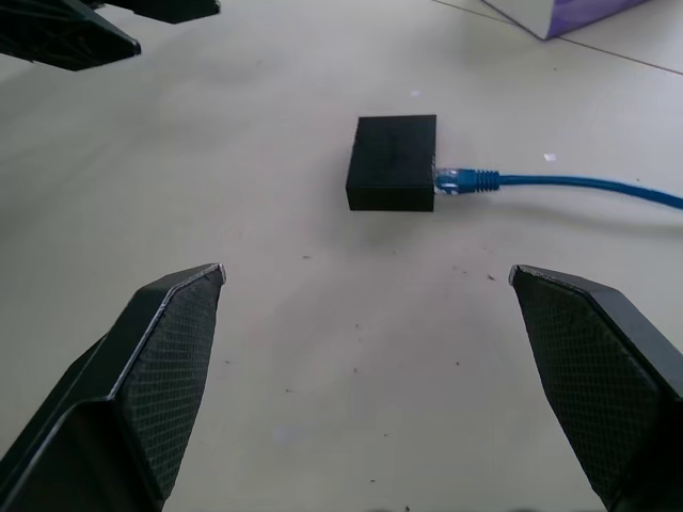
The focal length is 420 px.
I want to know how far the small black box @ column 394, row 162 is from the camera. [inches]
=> The small black box @ column 394, row 162 sits 8.1 inches from the camera.
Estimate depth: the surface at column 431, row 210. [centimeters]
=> The surface at column 431, row 210 has a depth from the camera of 20.1 centimeters.
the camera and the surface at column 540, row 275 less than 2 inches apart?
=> no
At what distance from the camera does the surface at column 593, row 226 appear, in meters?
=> The distance from the camera to the surface at column 593, row 226 is 0.175 meters.
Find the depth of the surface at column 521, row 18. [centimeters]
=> The z-distance from the camera to the surface at column 521, row 18 is 27.7 centimeters.
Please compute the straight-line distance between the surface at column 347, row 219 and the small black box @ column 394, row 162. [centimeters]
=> The 3D distance between the surface at column 347, row 219 and the small black box @ column 394, row 162 comes to 3.6 centimeters.
